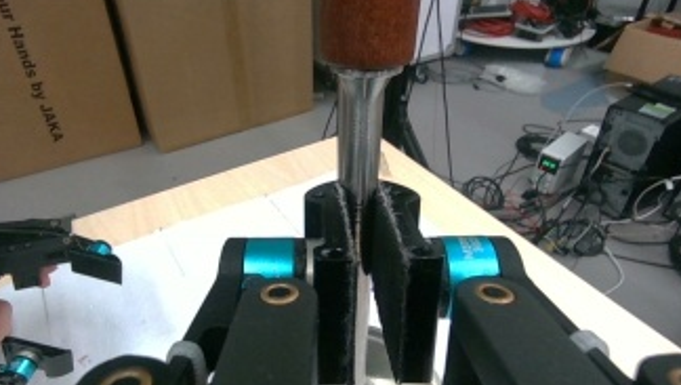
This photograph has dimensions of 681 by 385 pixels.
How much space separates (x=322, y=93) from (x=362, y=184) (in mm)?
2519

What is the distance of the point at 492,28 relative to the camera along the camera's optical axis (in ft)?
8.592

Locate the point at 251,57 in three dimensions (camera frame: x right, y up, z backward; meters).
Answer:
(-0.407, 0.609, -2.062)

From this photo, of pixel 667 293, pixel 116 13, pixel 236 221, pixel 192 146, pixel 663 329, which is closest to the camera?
pixel 236 221

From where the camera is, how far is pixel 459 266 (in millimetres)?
84

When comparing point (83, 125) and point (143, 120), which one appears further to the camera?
point (143, 120)

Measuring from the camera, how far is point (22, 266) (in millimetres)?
312

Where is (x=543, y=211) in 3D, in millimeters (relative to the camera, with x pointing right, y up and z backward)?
(688, -65, -1602)

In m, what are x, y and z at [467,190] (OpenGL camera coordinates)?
(0.473, 0.007, -1.748)

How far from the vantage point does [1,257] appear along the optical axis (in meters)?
0.299

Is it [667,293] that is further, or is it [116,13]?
[116,13]

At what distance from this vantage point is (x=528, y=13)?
8.539 ft

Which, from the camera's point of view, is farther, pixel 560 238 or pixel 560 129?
pixel 560 129

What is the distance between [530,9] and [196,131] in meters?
1.932

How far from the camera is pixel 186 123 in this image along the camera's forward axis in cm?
204.0

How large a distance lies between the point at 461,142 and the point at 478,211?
5.055ft

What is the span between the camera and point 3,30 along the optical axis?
1545mm

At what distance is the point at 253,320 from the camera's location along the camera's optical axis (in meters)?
0.061

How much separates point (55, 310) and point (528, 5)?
283.0 centimetres

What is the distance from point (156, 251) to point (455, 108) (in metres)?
2.024

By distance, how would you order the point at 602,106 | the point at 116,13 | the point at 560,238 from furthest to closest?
the point at 602,106 → the point at 116,13 → the point at 560,238

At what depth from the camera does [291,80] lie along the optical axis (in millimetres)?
2251

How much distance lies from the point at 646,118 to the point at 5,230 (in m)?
1.557
